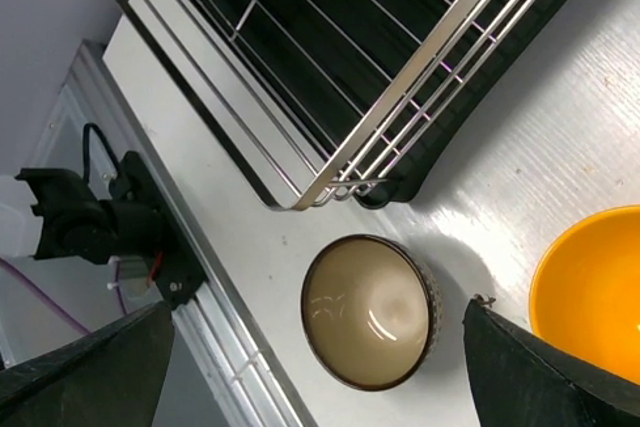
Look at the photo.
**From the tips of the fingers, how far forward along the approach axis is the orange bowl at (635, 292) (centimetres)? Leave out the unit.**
9.2

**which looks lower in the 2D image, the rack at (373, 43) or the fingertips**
the fingertips

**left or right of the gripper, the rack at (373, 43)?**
right

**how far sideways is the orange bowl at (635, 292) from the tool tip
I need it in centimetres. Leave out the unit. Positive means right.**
18.0

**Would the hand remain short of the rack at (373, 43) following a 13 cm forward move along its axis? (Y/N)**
Y

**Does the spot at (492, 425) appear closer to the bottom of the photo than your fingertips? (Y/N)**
Y

